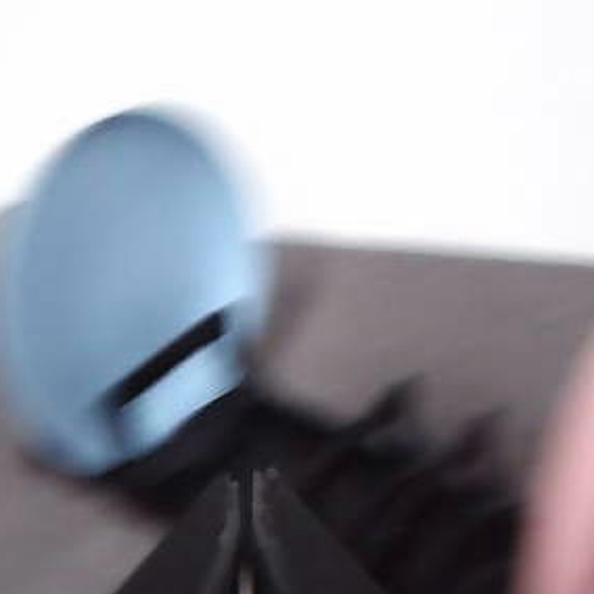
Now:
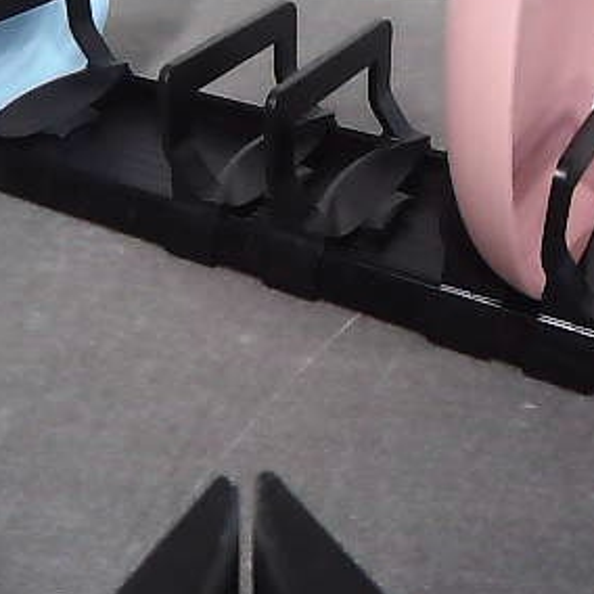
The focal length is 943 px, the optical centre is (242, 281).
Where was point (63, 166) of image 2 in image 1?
hidden
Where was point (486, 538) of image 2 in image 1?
out of view
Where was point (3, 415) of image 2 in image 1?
out of view
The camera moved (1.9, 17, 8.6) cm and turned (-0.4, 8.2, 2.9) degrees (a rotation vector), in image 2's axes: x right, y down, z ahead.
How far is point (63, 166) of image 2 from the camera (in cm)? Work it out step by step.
In image 1: hidden, so can't triangulate
Estimated depth ≈ 41.0 cm
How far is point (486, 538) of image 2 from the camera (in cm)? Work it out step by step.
In image 1: out of view, so can't triangulate
Estimated depth ≈ 27.0 cm
